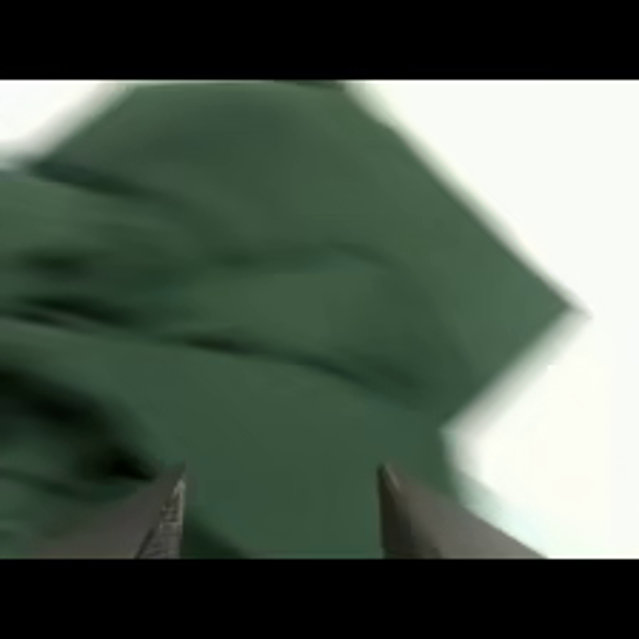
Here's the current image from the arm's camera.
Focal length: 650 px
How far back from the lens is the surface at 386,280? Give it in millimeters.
Roughly 350 millimetres from the viewpoint.
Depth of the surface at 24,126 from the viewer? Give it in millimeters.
About 373 millimetres.
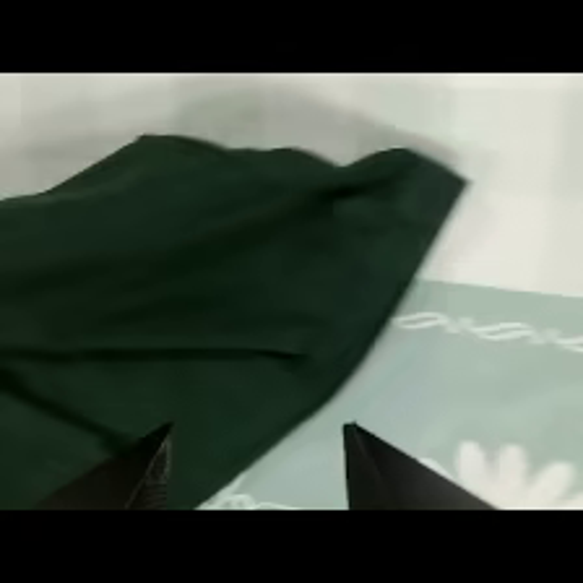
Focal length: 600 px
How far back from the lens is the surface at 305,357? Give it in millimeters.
Roughly 288 millimetres from the viewpoint.
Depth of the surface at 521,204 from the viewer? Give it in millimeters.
About 244 millimetres.
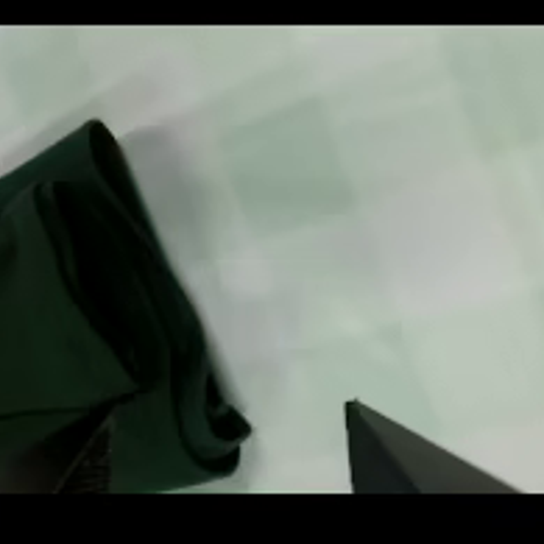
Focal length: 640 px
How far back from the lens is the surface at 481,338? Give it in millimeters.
Roughly 206 millimetres from the viewpoint.
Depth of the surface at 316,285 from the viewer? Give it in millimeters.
About 223 millimetres.
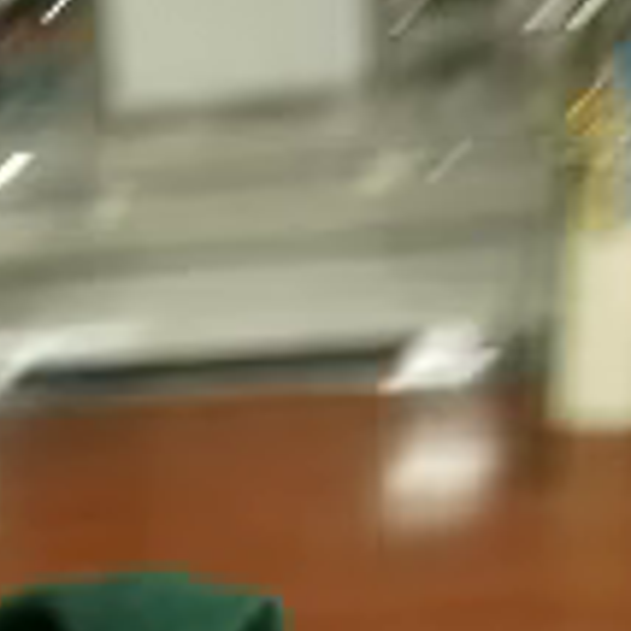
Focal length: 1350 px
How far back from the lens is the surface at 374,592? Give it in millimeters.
Roughly 1160 millimetres from the viewpoint.
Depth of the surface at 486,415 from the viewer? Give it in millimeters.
About 1433 millimetres.
